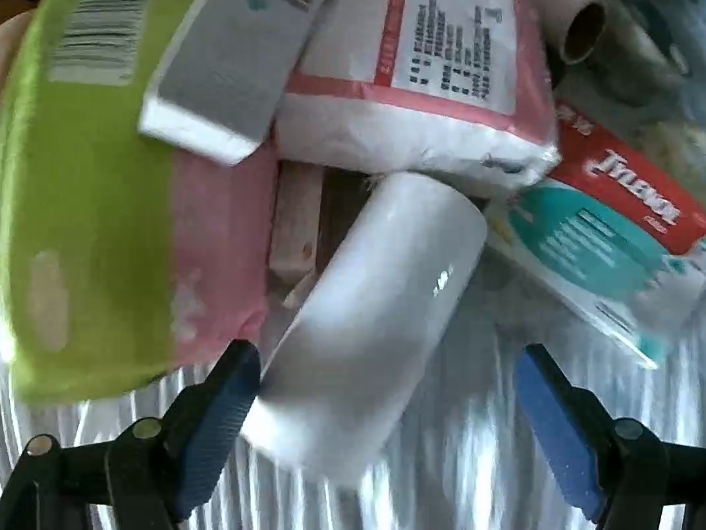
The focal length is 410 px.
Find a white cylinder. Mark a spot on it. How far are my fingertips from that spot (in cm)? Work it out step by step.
Where the fingertips would meet: at (382, 339), depth ≈ 13.1 cm
White cylinder: at (343, 375), depth ≈ 10.3 cm
Forward = object depth - fingertip depth = 10.3 - 13.1 = -2.8 cm
Right of the fingertips ≈ -1.0 cm
Down from the fingertips ≈ 0.3 cm
Straight-line distance = √(forward² + right² + down²) = √((-2.8)² + (-1.0)² + 0.3²) = 3.0 cm
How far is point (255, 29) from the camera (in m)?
0.10
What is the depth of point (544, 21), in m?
0.17
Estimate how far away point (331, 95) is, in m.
0.11
